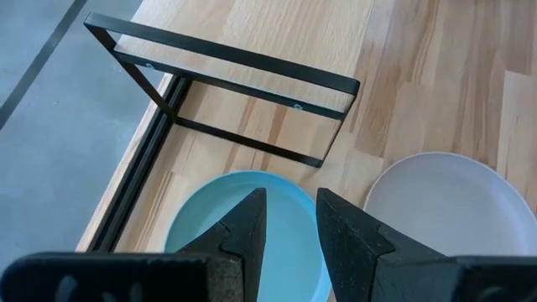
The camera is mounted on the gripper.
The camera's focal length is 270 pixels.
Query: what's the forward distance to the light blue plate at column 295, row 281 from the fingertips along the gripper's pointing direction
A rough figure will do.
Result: 14 centimetres
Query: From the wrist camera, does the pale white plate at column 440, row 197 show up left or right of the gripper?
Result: right
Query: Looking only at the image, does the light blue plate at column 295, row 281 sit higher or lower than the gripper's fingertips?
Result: lower
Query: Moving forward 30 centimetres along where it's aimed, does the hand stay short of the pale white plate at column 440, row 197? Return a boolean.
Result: false
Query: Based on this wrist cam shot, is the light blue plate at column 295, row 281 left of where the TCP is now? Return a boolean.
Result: false
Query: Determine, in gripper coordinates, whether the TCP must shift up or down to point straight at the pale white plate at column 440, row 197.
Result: down
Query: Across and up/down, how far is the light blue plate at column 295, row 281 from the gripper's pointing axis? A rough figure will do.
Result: 2 centimetres to the right; 18 centimetres down
